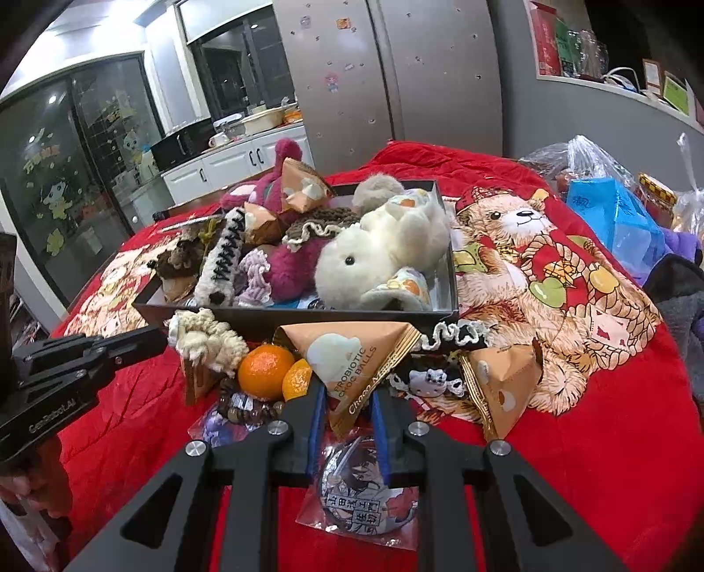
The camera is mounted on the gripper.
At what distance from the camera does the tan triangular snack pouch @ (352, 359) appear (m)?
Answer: About 0.103 metres.
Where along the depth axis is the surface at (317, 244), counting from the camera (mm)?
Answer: About 201 millimetres.
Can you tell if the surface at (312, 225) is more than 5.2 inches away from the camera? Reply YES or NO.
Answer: YES.
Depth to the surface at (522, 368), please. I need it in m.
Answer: About 0.103 metres.
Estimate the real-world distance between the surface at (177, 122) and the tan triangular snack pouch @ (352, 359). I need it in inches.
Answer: About 101.7 inches.
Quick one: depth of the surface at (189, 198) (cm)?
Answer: About 173.0 centimetres.
